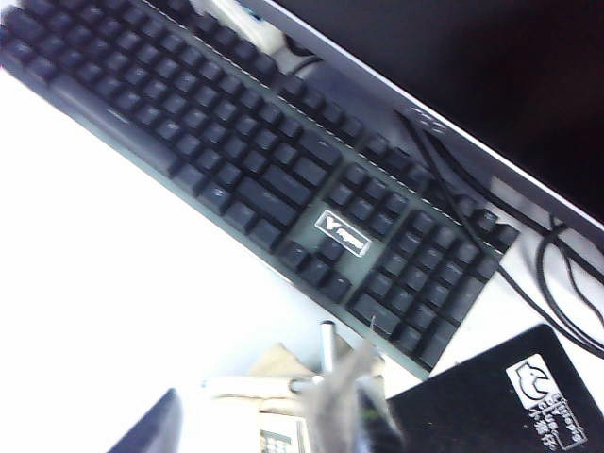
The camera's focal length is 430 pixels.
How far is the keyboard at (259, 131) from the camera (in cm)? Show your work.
True size ≈ 13.2 cm
Edges: (201, 212), (299, 78)
Size in the image = √((299 - 201)² + (212 - 78)²) = 166 px
Distance from the camera = focal length · true size / size in the image = 430 · 13.2 / 166 = 34.2 cm
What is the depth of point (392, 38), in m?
0.219
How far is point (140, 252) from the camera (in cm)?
33.8
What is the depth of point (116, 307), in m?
0.325
